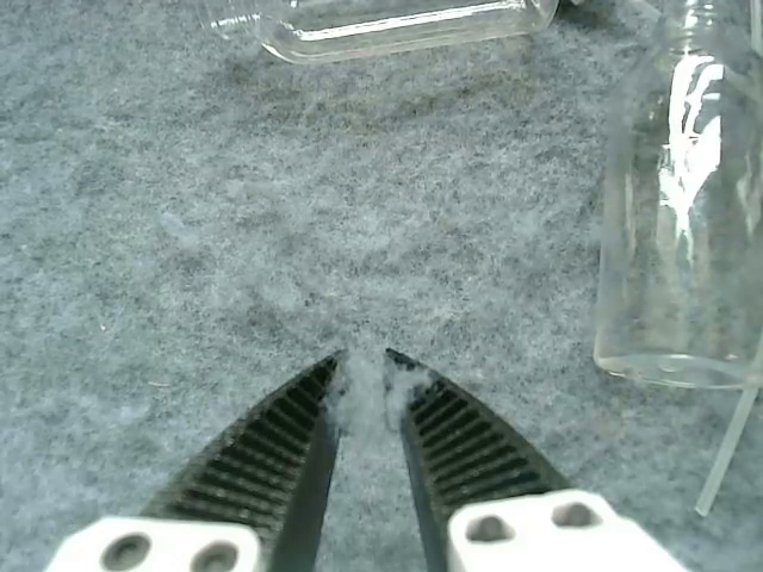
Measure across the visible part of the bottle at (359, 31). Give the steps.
True size ≈ 11.2 cm
Edges: (213, 31), (534, 31)
Size in the image = 534 - 213 = 321 px
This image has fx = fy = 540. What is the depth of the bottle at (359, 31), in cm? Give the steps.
Distance = focal length · true size / size in the image = 540 · 11.2 / 321 = 18.8 cm
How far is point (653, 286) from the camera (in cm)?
13.4
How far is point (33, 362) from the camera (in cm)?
16.4
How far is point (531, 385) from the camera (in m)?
0.155
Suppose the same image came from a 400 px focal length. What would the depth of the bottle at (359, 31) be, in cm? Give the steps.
Distance = focal length · true size / size in the image = 400 · 11.2 / 321 = 14.0 cm
